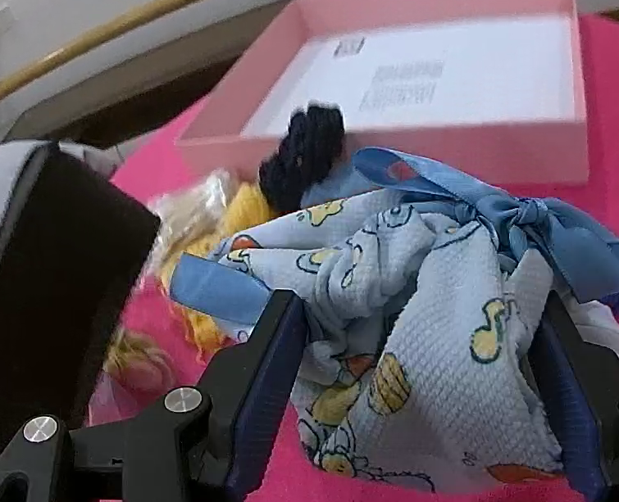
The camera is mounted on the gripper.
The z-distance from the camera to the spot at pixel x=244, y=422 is 8.2 centimetres.
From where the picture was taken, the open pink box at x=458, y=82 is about 36.2 centimetres away.
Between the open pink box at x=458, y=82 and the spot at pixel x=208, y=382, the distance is 33.9 centimetres.
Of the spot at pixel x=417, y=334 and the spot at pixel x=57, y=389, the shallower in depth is the spot at pixel x=417, y=334.
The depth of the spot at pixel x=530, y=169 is 26.1 centimetres.
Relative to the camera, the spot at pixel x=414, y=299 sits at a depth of 10.3 centimetres.
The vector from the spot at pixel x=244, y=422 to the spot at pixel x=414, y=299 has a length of 4.3 centimetres.
